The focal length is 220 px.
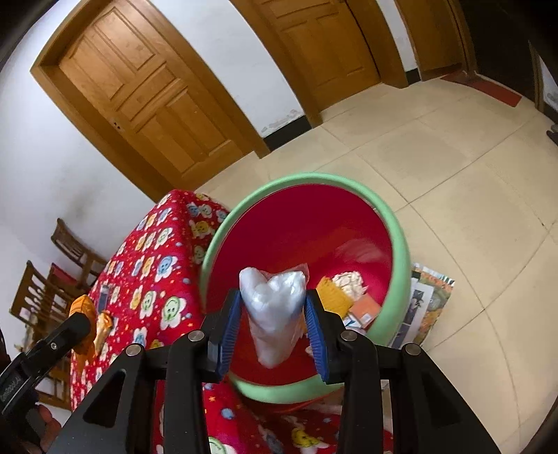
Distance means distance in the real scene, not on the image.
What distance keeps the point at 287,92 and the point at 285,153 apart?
0.437 m

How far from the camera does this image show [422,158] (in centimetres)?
79.8

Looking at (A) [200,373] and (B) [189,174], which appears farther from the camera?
(B) [189,174]

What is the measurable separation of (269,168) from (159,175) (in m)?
0.974

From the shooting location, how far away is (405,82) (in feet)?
3.766

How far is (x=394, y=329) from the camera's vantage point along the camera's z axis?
0.118 metres

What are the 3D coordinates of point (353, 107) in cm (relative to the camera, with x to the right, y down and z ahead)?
(59.7, -98.2, 132.4)

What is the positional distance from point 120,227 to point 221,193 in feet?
3.516

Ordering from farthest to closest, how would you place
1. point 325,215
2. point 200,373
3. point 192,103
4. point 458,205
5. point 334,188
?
point 192,103 > point 458,205 > point 325,215 > point 334,188 > point 200,373

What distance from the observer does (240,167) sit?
1.580m

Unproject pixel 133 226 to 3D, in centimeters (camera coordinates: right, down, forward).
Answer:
(-127.9, -11.5, 166.5)

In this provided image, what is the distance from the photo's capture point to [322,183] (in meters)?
0.239

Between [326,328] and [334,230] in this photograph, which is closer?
[326,328]

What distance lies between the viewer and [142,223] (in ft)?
1.356

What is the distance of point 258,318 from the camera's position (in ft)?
0.337

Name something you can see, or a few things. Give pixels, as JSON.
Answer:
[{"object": "scrunched clear plastic bag", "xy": [272, 304]}]

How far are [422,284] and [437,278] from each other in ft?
0.111

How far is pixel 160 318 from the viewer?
0.197 meters
